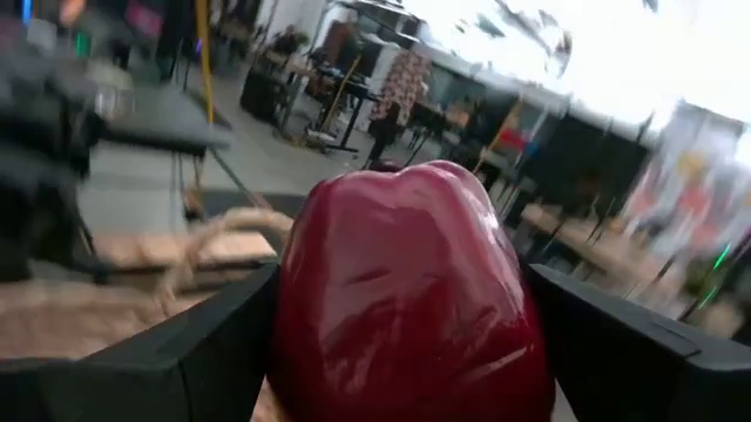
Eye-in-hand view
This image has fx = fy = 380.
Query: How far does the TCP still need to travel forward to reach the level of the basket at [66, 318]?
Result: About 16.1 centimetres
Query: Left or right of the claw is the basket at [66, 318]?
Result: Left
